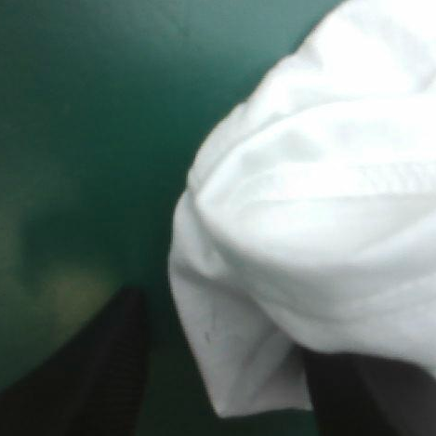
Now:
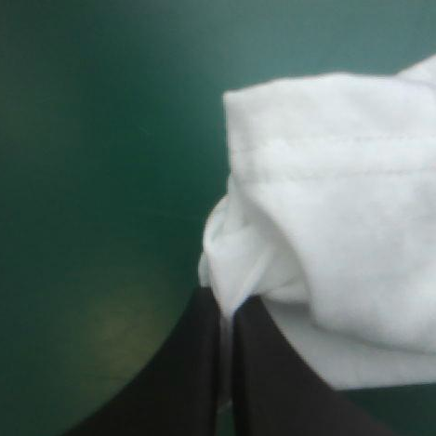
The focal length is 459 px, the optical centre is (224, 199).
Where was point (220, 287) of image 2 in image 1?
moved
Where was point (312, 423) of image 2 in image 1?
on the gripper
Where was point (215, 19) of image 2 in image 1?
out of view
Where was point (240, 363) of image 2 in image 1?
on the gripper
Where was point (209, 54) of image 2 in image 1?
out of view
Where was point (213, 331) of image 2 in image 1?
on the gripper
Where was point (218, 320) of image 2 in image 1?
on the gripper
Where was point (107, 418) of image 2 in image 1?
on the gripper
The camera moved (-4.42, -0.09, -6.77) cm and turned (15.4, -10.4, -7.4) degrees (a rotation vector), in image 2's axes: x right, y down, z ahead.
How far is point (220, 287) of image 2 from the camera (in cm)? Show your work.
In image 1: it moved, so can't triangulate
Depth ≈ 11.6 cm
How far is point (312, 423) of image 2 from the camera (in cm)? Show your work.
In image 1: it moves with the camera, so can't triangulate
Depth ≈ 6.3 cm
